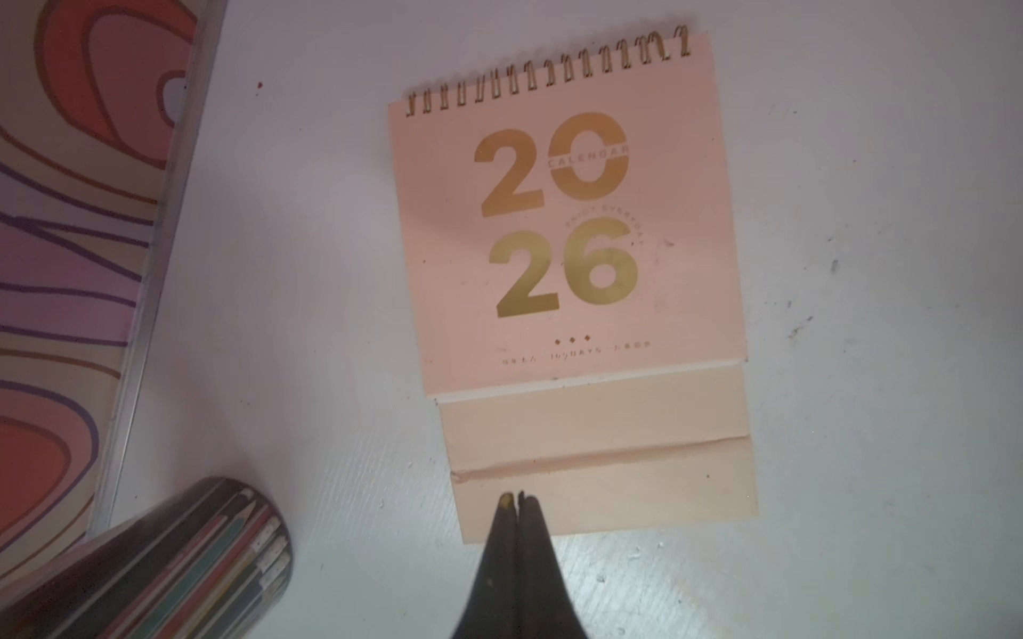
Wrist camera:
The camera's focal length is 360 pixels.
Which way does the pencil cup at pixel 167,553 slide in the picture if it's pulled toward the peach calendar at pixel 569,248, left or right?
right
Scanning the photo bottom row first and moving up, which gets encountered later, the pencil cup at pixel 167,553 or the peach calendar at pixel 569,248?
the peach calendar
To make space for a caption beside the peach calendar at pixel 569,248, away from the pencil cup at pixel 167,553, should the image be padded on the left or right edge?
right
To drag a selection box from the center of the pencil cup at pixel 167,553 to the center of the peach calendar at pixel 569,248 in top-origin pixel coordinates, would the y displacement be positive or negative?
negative
